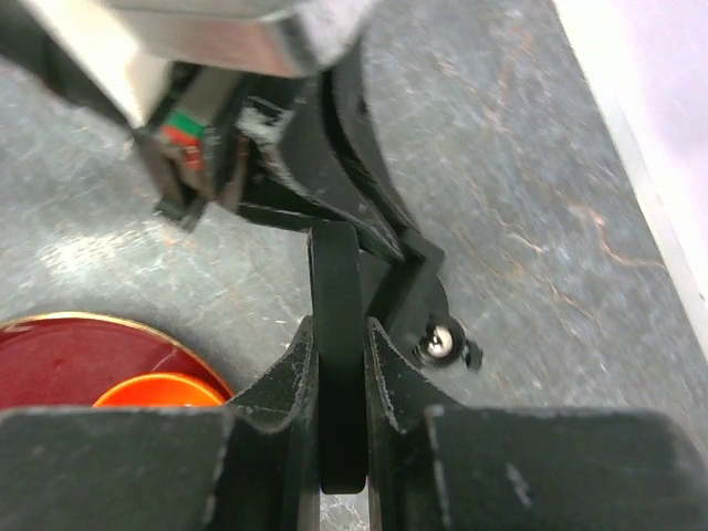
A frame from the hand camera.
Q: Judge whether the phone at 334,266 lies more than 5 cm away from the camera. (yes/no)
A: yes
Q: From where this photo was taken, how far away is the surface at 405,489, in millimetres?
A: I'd say 54 mm.
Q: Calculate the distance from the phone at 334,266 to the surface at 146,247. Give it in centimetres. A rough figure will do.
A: 30 cm
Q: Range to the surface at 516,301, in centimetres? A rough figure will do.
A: 39 cm or so.
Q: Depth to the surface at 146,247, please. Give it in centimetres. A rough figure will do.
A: 36 cm or so.
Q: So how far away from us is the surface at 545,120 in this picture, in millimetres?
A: About 394 mm.
